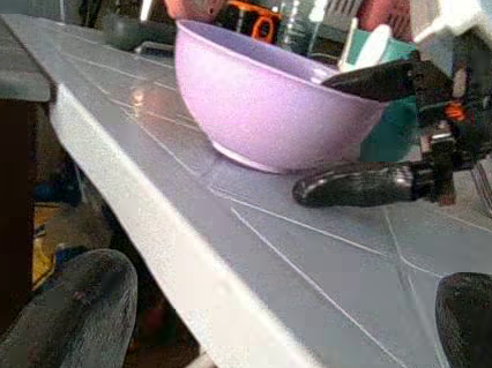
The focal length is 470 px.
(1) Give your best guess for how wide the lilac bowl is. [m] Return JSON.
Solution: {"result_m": 0.118}
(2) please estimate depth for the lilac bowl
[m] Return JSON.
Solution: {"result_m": 0.254}
